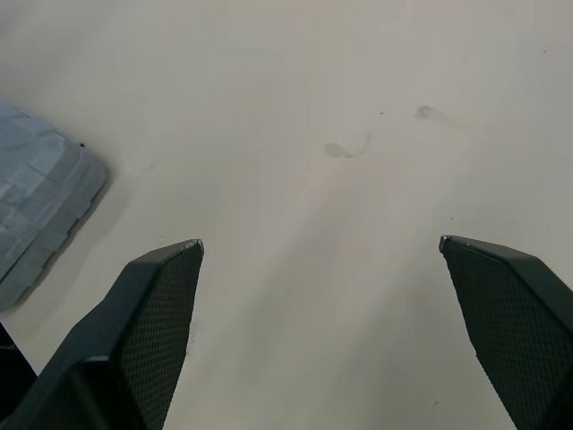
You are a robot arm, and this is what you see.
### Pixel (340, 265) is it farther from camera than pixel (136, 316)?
Yes

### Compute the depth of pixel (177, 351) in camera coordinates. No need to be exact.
0.08 m

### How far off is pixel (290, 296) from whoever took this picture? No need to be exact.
0.17 m

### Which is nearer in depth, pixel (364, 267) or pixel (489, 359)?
Pixel (489, 359)

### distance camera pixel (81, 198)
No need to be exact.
0.22 m

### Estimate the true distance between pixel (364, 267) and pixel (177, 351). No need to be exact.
0.10 m

